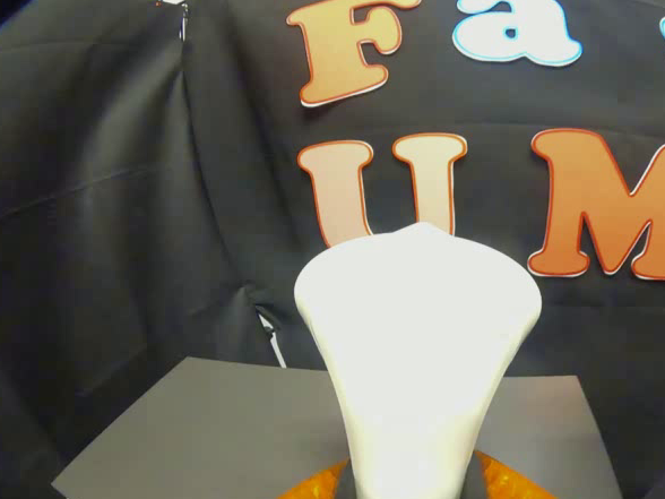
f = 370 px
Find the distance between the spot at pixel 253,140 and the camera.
approx. 91.4 cm

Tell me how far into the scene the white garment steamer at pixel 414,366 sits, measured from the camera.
approx. 12.3 cm

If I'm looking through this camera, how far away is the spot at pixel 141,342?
approx. 73.7 cm

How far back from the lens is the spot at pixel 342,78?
approx. 75.0 cm

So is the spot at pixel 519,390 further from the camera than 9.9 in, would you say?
yep

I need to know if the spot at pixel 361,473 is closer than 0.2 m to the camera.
yep

